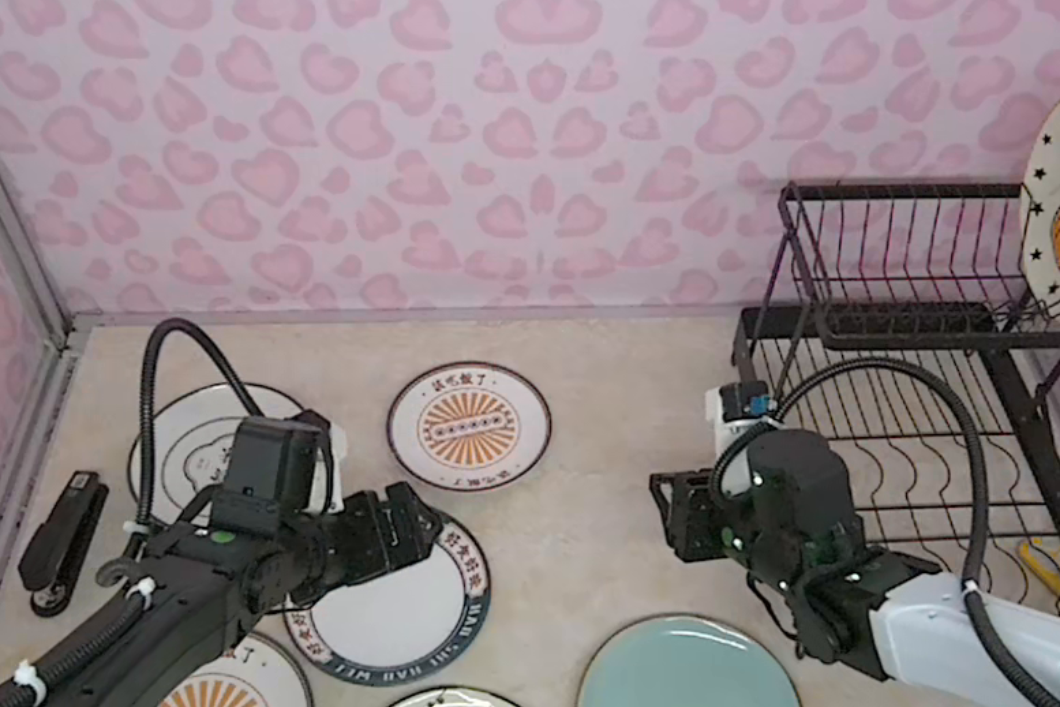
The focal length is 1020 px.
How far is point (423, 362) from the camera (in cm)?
118.1
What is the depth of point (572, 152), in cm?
109.9
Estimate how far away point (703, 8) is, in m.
0.98
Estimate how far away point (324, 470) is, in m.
0.74
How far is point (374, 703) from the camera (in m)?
0.92
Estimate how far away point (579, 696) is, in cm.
90.5
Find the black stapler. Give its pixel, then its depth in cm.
(82, 502), 103.8 cm
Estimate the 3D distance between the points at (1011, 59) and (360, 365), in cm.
76.2
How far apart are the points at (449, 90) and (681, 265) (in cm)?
35.5
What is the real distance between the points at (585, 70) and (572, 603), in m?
0.53
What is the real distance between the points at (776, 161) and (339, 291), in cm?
53.2
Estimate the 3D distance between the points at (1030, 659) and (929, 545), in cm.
48.4
